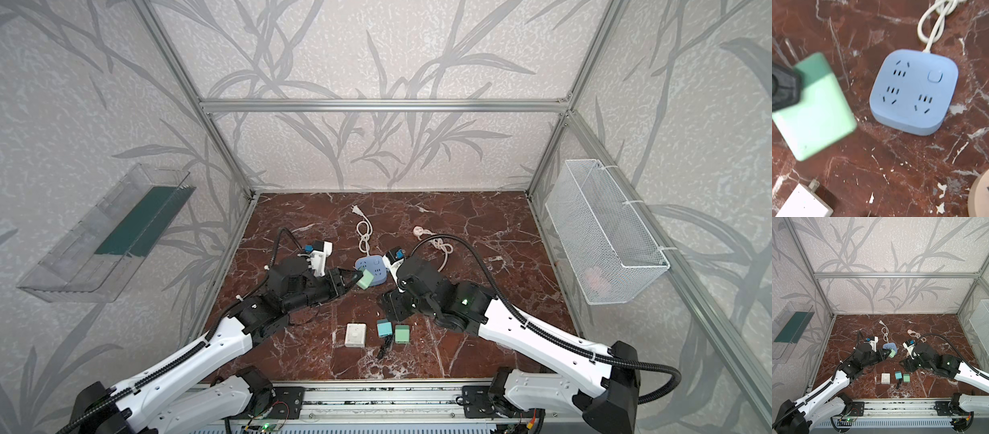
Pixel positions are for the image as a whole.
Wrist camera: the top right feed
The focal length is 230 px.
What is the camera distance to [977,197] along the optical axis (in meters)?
0.263

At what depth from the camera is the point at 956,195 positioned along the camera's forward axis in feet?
0.958

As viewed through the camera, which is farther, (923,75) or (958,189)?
(923,75)

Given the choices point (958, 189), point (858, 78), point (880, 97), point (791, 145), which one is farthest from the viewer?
point (858, 78)

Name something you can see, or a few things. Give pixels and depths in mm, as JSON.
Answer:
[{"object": "mint charger", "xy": [815, 110], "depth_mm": 124}]

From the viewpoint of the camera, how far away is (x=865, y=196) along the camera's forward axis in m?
0.299

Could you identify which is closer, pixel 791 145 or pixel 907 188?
pixel 791 145

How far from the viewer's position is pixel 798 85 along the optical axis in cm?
11.4

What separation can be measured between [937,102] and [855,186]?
0.144 metres

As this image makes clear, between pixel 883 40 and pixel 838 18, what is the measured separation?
97mm

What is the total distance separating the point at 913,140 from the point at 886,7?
0.221 meters

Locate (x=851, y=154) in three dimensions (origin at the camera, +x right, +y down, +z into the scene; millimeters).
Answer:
(-42, 62, 325)

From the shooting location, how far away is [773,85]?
0.359ft

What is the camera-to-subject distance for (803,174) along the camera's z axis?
0.320 meters

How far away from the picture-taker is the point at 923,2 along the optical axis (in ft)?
1.375

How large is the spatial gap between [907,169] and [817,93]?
215 millimetres

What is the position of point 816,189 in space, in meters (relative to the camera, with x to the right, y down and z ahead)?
(-0.090, 0.107, 0.308)

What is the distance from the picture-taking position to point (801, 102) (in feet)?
0.397
